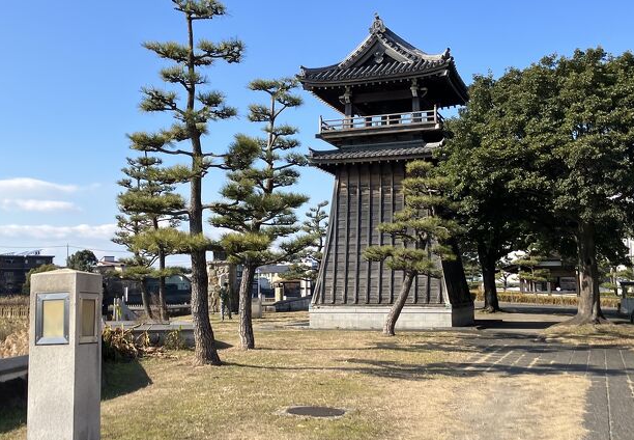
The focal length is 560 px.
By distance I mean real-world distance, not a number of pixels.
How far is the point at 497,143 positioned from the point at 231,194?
11.0 metres

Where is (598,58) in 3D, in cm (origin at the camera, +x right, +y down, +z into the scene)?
(1039, -595, 2058)

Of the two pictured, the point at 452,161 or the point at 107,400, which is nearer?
the point at 107,400

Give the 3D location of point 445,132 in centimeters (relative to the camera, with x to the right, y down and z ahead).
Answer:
(583, -396, 2524)

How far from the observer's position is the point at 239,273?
44.9 metres

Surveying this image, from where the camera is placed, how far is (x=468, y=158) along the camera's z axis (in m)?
21.1

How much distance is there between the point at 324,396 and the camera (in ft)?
31.9

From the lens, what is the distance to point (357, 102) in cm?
2752

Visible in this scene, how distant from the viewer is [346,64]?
88.7 feet

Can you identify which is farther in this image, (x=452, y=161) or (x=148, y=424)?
(x=452, y=161)

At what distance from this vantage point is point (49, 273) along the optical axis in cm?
602

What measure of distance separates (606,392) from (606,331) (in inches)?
460

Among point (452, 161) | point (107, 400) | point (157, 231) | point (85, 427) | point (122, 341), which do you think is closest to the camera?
point (85, 427)

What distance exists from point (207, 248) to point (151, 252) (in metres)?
1.17

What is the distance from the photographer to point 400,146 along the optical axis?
25.6 meters

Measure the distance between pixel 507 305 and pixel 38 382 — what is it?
47.1 meters

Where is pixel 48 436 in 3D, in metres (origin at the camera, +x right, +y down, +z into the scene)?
(-2.83, 2.27, 5.90)

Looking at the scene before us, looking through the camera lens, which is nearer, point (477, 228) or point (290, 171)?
point (290, 171)

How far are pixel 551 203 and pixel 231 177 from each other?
1296 cm

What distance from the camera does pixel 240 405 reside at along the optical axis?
8835 millimetres

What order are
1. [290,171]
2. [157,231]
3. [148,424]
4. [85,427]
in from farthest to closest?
[290,171] → [157,231] → [148,424] → [85,427]

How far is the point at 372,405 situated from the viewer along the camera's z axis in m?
9.18

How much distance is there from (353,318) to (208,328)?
12.9 m
